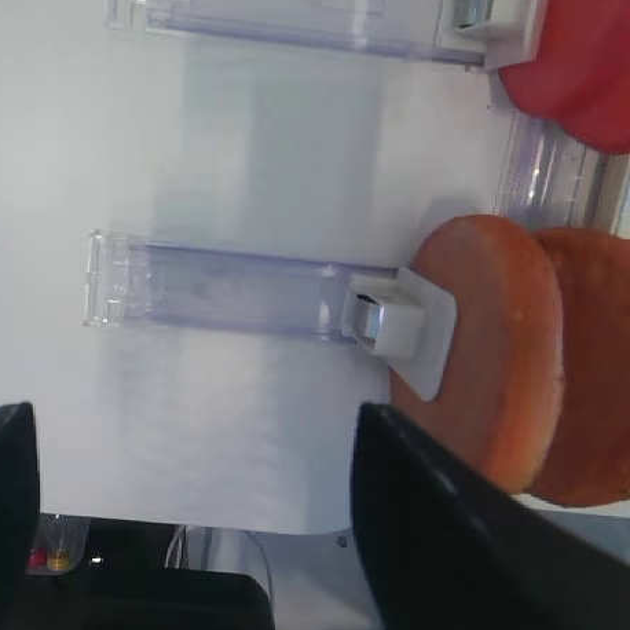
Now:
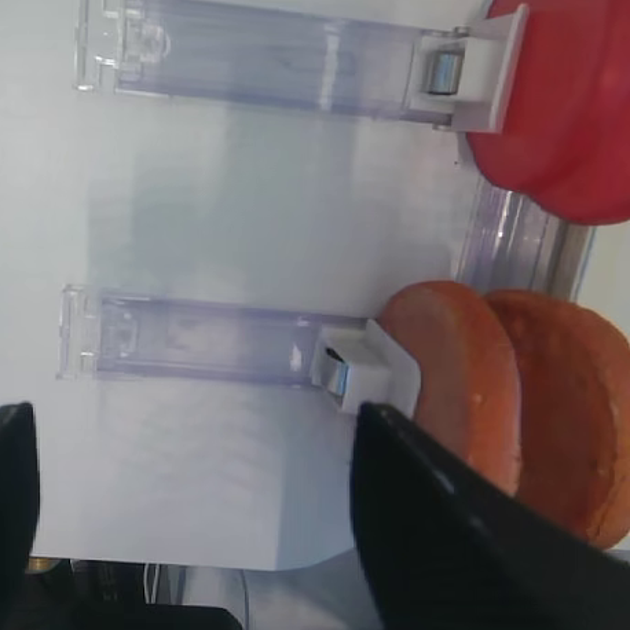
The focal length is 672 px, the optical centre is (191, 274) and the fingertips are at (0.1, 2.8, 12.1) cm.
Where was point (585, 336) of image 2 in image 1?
[626, 263]
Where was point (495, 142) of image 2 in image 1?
[529, 71]
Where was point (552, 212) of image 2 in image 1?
[587, 143]
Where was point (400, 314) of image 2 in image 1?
[435, 252]
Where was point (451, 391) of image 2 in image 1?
[490, 315]
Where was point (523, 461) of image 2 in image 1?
[566, 383]
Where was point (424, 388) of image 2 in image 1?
[460, 319]
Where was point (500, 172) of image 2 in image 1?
[533, 102]
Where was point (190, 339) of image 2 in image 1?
[217, 289]
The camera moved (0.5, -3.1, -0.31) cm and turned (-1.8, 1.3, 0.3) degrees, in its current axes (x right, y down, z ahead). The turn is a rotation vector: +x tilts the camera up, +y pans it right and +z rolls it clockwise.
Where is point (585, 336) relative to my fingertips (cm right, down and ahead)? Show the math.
In image 1: (626, 263)
Lens distortion: small
Without the rotation = (626, 263) rotated by (1.8, -1.3, -0.3) degrees = (605, 240)
Disparity in y = 240 - 336 = -96 px
Pixels from centre = 240 - 274 = -34 px
Depth = (focal length * move down - pixels from centre * move ahead) / disparity = (672 * (-3.1) - (-34) * (-0.31)) / (-96) = (-2083.2 - 10.54) / (-96) = -2093.74 / (-96) = 21.8 cm
Right of the camera ≈ 12.6 cm
Down from the camera ≈ 2.0 cm
Offset = (right, down, depth) - fingertips = (12.6, 2.0, 21.8) - (0.1, 2.8, 12.1) = (12.5, -0.8, 9.7) cm
Would closing now pinch that exact spot? no
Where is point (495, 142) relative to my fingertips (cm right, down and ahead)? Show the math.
In image 1: (529, 71)
Lens distortion: small
Without the rotation = (529, 71) rotated by (1.8, -1.3, -0.3) degrees = (512, 48)
Disparity in y = 48 - 142 = -94 px
Pixels from centre = 48 - 274 = -226 px
Depth = (focal length * move down - pixels from centre * move ahead) / disparity = (672 * (-3.1) - (-226) * (-0.31)) / (-94) = (-2083.2 - 70.06) / (-94) = -2153.26 / (-94) = 22.9 cm
Right of the camera = (x - centre x) * depth / focal length = (495 - 191) * 22.9 / 672 = 10.4 cm
Down from the camera = (y - centre y) * depth / focal length = (142 - 274) * 22.9 / 672 = -4.5 cm
Offset = (right, down, depth) - fingertips = (10.4, -4.5, 22.9) - (0.1, 2.8, 12.1) = (10.3, -7.3, 10.8) cm
Would closing now pinch that exact spot? no
